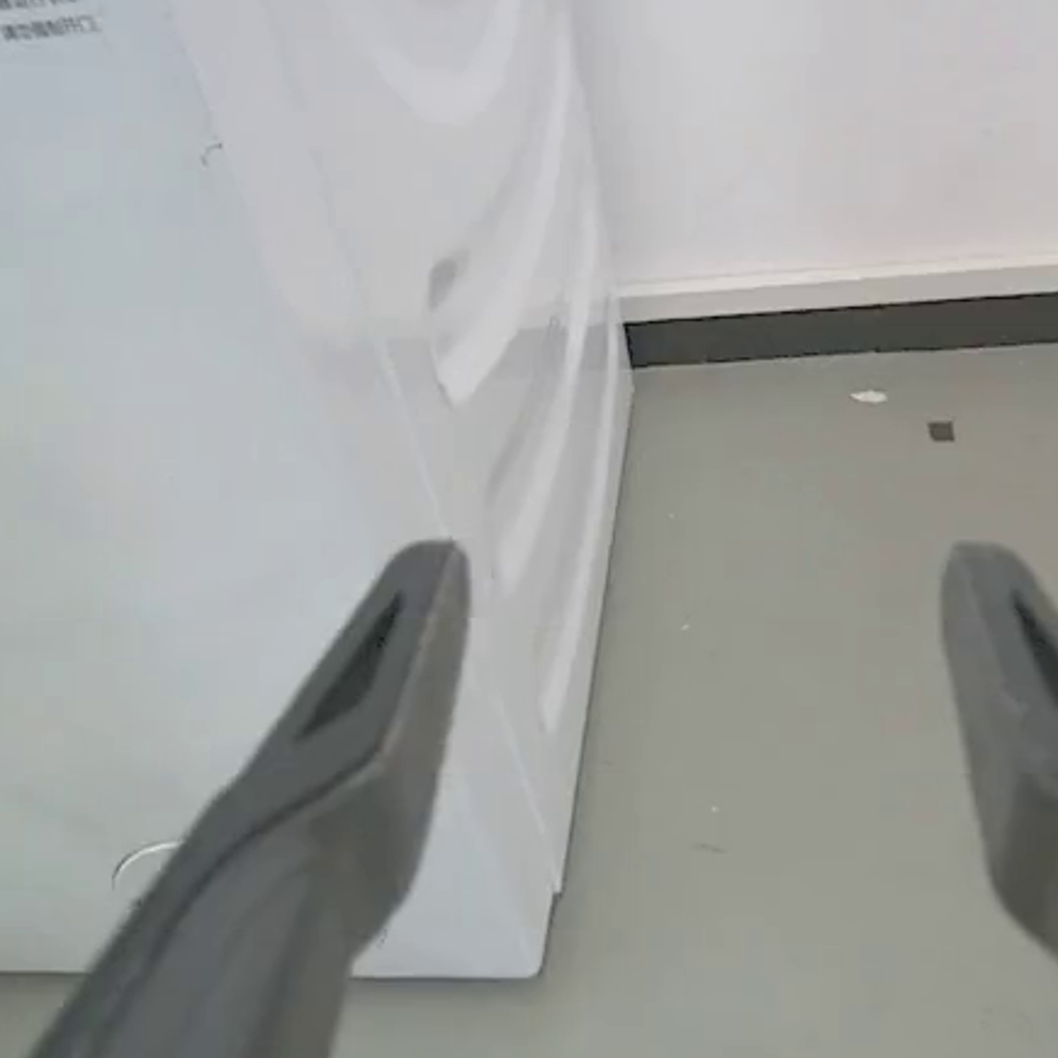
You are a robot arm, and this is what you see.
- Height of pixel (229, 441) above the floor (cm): 34.3
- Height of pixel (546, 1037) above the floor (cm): 0.0
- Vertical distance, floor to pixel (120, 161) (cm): 42.7
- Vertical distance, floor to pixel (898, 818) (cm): 0.0
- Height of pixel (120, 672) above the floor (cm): 25.0
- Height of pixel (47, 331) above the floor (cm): 38.3
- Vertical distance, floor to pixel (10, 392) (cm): 36.5
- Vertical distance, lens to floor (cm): 53.5
